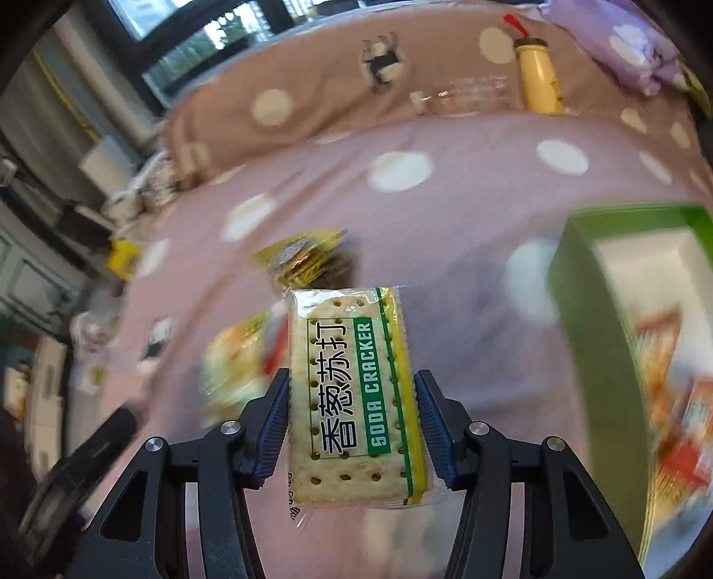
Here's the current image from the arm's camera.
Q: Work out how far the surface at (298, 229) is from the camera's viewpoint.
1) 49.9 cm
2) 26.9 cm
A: 2) 26.9 cm
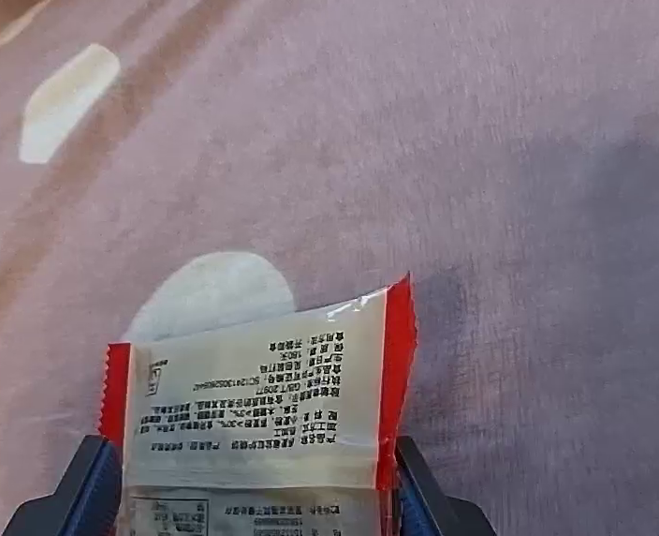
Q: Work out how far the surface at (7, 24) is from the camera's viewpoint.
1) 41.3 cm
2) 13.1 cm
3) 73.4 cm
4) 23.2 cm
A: 1) 41.3 cm
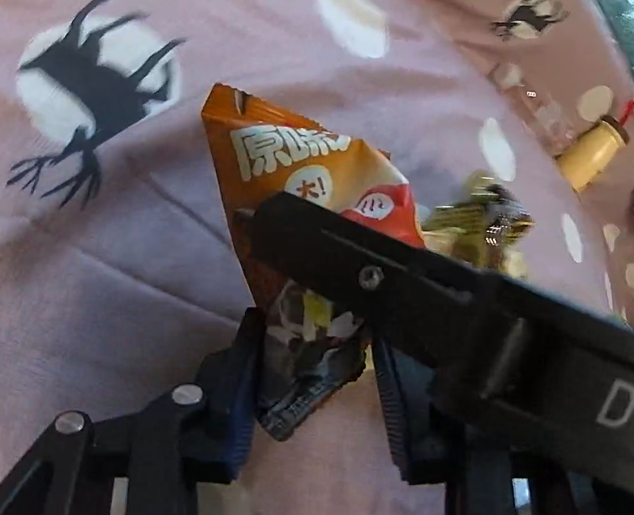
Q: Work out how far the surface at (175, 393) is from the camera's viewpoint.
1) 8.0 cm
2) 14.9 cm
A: 1) 8.0 cm
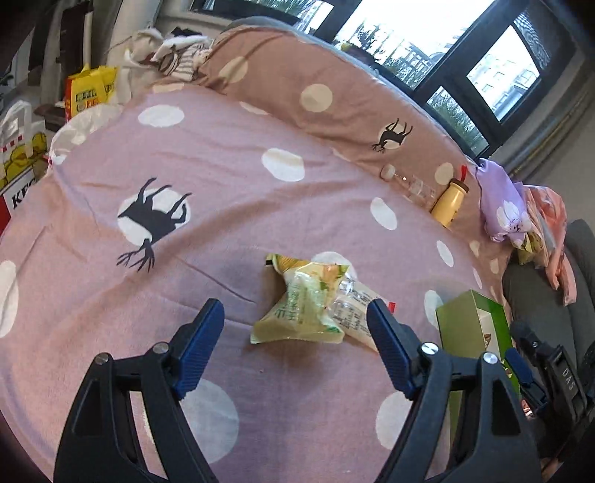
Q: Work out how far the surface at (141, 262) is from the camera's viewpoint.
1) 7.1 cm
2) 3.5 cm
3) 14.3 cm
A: 3) 14.3 cm
